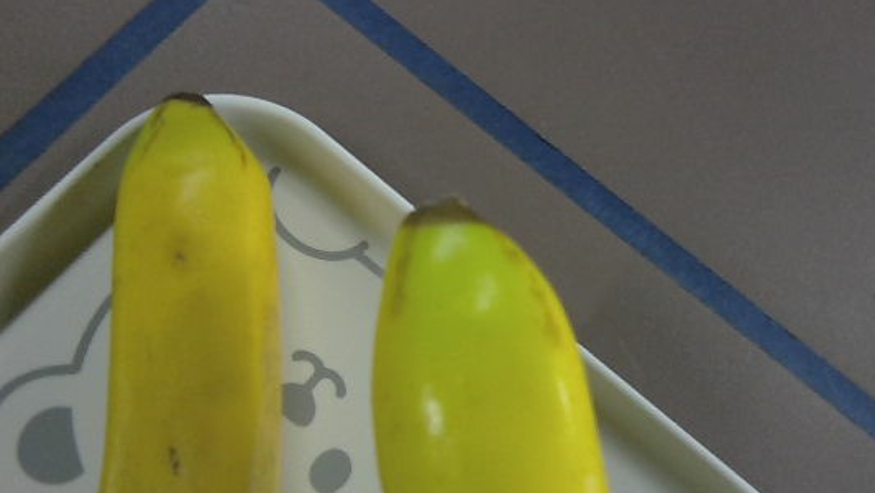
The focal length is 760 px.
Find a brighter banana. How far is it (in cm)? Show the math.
Pixel: (493, 442)
Endpoints: (377, 459), (596, 417)
Span in pixels = √((596 − 377)² + (459 − 417)²) = 223 px
Physical span ≈ 3.6 cm
Distance from the camera = focal length × physical span ÷ span in pixels = 760 × 3.6 ÷ 223 = 12.3 cm
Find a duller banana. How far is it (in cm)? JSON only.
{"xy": [183, 393], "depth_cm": 14.2}
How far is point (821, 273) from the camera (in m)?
0.22
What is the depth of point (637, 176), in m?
0.22
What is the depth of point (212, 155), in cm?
16.0
